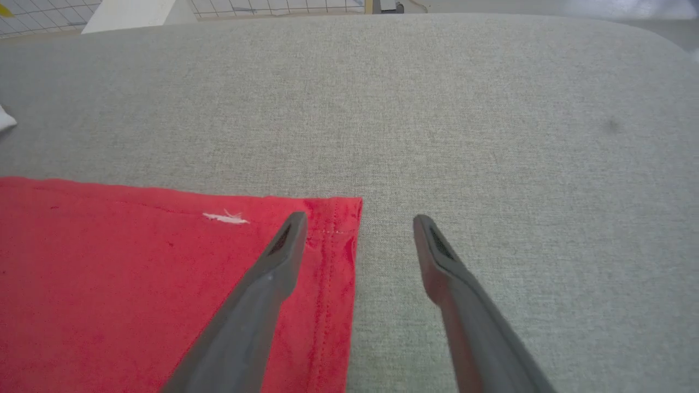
The picture puts the surface at (158, 216) at a depth of 16 cm.
The distance of the surface at (158, 216) from the surface at (332, 313) is about 12 cm.
In this image, the surface at (332, 313) is behind the surface at (282, 243) by roughly 4 cm.
The surface at (87, 201) appears at a camera distance of 16 cm.
